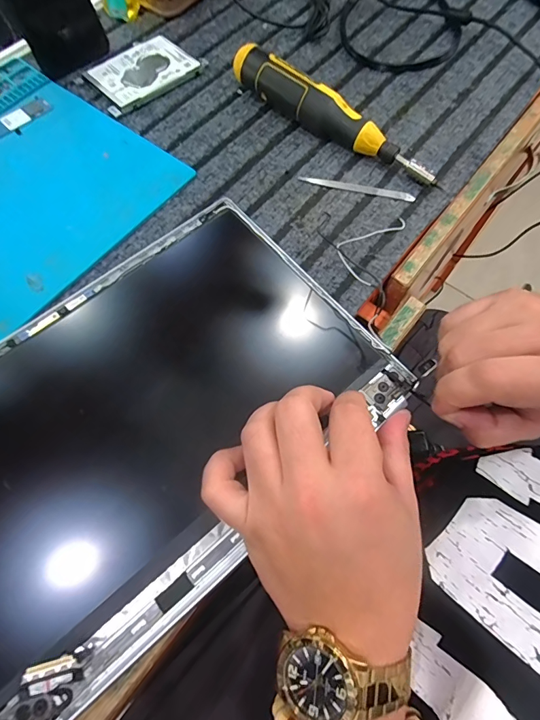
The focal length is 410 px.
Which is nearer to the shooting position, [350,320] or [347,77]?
[350,320]

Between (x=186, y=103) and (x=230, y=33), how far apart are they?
0.393 feet

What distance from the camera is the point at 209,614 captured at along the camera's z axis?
423 mm

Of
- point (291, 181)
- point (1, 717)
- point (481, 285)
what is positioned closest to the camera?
point (1, 717)

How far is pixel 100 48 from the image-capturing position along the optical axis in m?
0.426

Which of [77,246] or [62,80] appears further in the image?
[62,80]

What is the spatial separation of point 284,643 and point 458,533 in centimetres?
15.2

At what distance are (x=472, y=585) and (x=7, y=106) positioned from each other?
55.8cm

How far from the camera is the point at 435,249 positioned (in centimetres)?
34.6

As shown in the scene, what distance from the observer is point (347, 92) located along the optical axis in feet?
1.384

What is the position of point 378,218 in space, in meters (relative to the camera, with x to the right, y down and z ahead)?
(0.094, -0.122, 0.357)

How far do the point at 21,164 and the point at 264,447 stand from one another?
341 millimetres

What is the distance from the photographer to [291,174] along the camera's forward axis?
1.230ft

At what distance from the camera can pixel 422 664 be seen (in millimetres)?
253

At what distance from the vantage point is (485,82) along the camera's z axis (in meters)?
0.426

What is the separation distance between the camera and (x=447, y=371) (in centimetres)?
25.4

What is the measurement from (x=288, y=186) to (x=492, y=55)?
0.286 m

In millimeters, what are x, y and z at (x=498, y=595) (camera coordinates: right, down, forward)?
(142, 147, 258)

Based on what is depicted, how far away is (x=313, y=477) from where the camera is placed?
0.676 feet

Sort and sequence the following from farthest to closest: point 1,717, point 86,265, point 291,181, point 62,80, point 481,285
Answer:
point 481,285 → point 62,80 → point 291,181 → point 86,265 → point 1,717

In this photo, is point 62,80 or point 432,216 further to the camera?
point 62,80

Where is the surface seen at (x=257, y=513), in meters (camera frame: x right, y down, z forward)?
(-0.007, 0.081, 0.219)

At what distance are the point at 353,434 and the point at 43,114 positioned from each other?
412 millimetres
